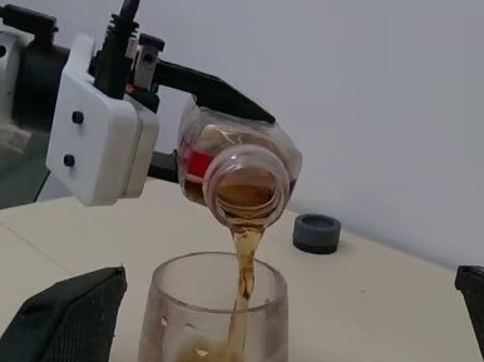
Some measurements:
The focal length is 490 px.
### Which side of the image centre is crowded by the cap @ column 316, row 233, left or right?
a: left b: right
b

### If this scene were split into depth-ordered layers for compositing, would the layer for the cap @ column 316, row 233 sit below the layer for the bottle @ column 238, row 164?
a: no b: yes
b

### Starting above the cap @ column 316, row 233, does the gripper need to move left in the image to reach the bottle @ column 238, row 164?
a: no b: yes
b

